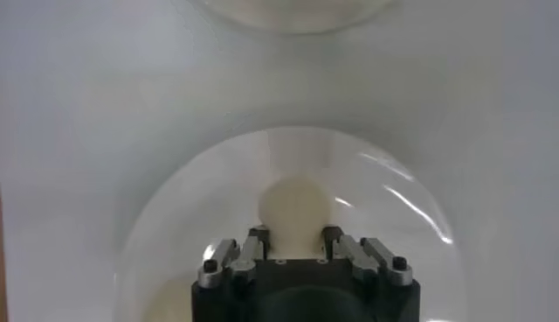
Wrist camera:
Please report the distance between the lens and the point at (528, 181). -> 0.293 m
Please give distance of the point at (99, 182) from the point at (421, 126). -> 0.311 m
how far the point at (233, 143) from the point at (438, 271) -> 0.228 m
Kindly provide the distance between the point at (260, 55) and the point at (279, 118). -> 0.062 m
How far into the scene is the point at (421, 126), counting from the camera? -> 0.284 m
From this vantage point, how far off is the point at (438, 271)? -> 0.274 m
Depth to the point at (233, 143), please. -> 0.254 m
